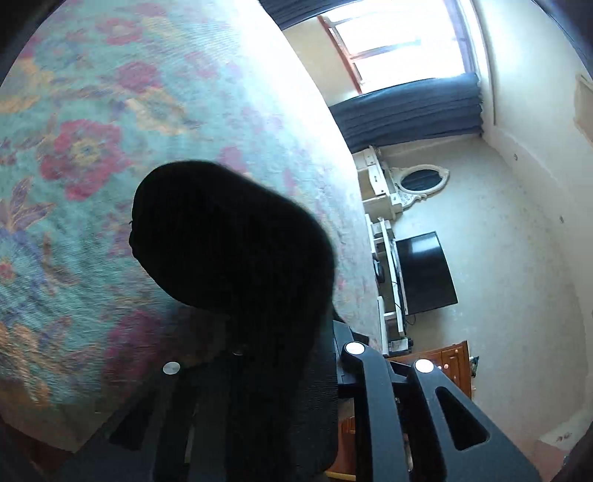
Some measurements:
How much more depth does point (x=470, y=144) have than point (x=262, y=176)?
=> 221 centimeters
What's the extra depth of point (x=424, y=225) beyond point (x=404, y=307)?
=> 59 centimeters
What's the length of the vector from point (x=168, y=92) to point (x=179, y=76)?
=> 5 centimeters
Need depth of point (x=168, y=92) from the camera.
=> 19 centimeters
Is the separation between point (x=179, y=76) and the camera under 50 centimeters? Yes or no?
=> Yes
